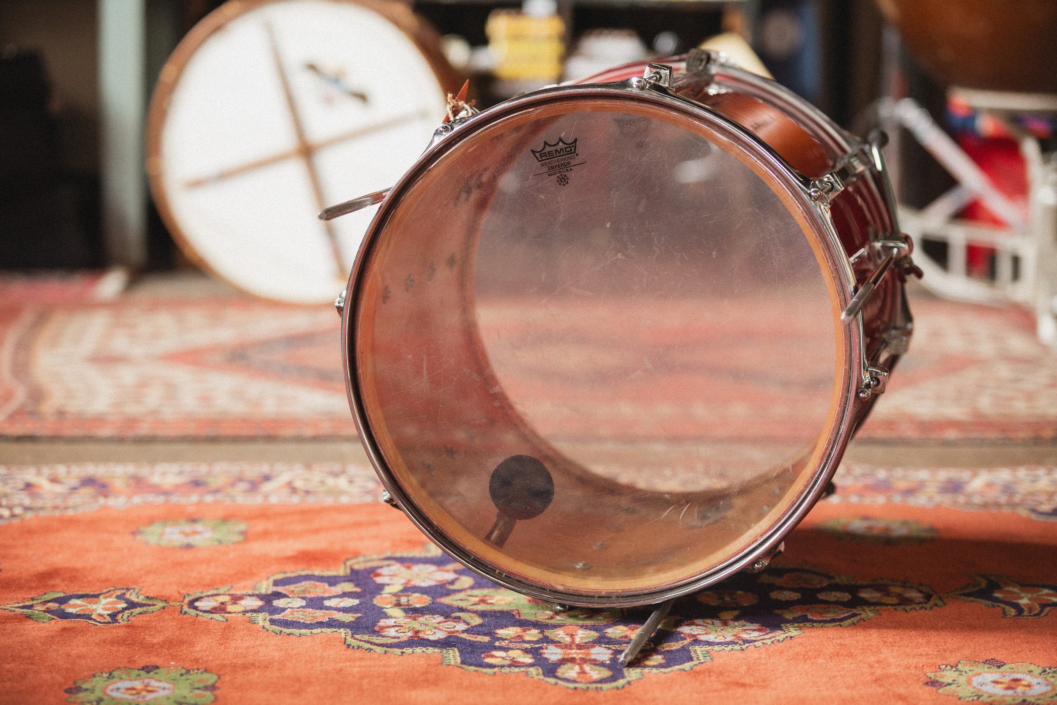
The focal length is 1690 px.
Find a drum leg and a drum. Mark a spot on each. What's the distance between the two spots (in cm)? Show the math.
Drum leg: pixel (646, 632), depth: about 135.7 cm
Drum: pixel (626, 329), depth: about 146.6 cm
Difference in the image plane: about 24.6 cm
Depth difference = 146.6 - 135.7 = 10.9 cm
Straight-line distance = sqrt(difference in the image plane^2 + depth difference^2) = sqrt(24.6^2 + 10.9^2) = 26.9 cm
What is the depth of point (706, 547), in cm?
135.4
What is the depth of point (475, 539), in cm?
139.2
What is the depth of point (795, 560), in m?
1.539
